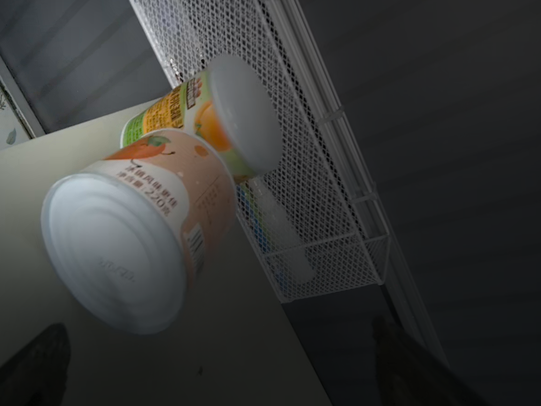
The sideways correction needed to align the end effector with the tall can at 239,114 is 0.4 in to the right.
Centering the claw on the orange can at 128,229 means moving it 1.5 in to the left and 0.3 in up.
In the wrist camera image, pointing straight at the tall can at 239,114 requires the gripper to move up.
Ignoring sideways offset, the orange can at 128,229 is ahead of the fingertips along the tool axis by 1.6 in.
